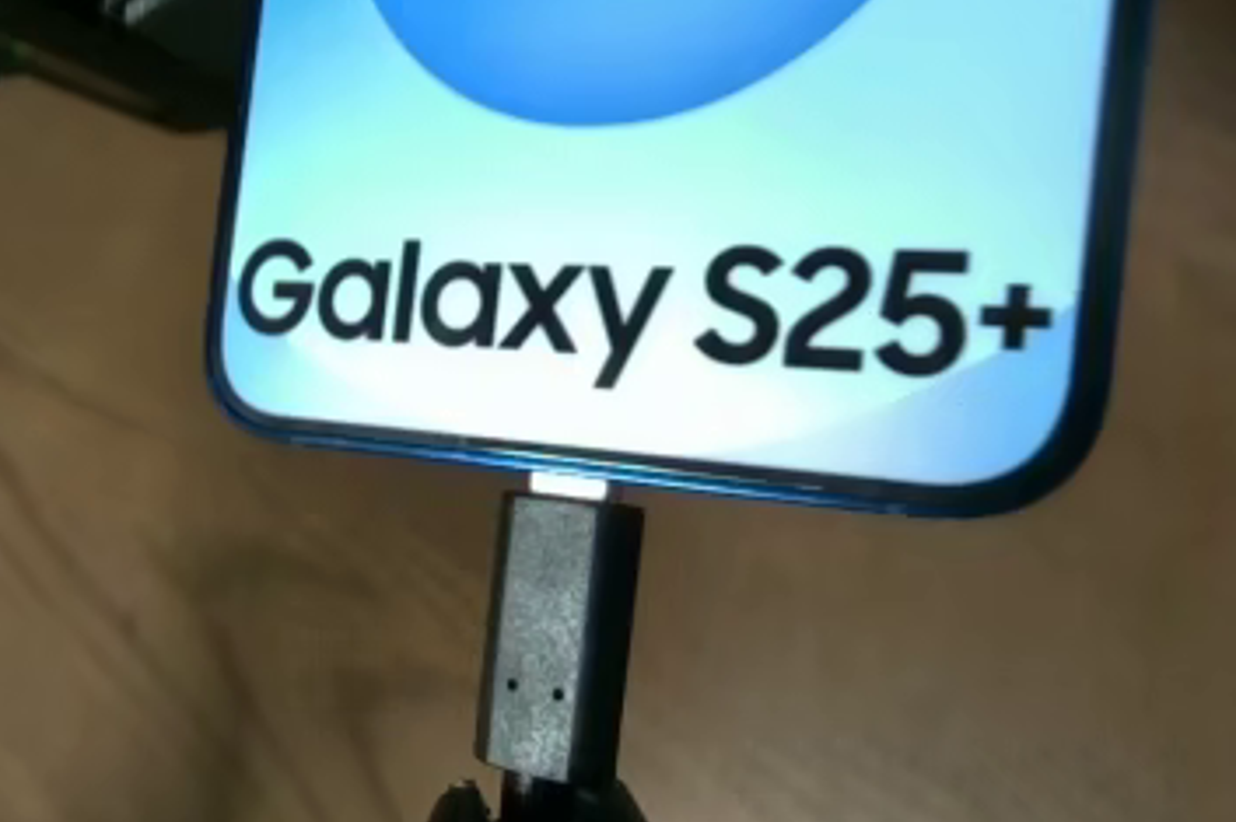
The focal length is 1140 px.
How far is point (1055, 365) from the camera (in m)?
0.067
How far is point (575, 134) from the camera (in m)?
0.081
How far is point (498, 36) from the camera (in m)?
0.084
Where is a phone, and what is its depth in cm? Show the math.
Pixel: (681, 152)
Endpoints: (245, 93), (1129, 188)
Span in the image = √((1129 − 245)² + (188 − 93)²) = 889 px
True span ≈ 6.4 cm
Depth = focal length × true span ÷ span in the image = 1140 × 6.4 ÷ 889 = 8.2 cm
